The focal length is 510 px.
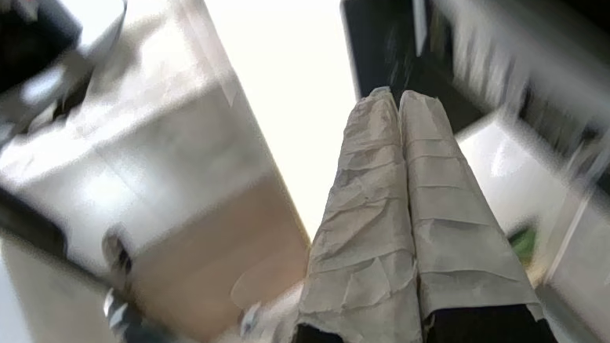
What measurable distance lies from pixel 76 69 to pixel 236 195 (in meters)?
0.89

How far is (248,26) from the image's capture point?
0.39 meters

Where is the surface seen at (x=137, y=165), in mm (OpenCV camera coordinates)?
(-489, -21, 1556)

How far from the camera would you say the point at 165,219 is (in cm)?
177.3

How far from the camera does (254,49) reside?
41.1 centimetres

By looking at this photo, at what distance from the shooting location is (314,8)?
0.41 metres

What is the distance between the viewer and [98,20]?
0.97 meters

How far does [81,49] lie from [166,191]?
0.74m

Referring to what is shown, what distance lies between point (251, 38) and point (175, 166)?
128.0 centimetres

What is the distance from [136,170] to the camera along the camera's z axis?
1571 millimetres

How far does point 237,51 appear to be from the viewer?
0.41m

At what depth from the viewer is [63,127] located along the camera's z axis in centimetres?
135.9

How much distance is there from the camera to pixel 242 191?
6.071 feet

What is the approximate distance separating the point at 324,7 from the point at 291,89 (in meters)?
0.09

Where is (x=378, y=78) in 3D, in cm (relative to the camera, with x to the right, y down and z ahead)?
(7.5, -9.4, 51.0)

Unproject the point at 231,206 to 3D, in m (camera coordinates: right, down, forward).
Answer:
(-0.257, 0.125, 1.879)
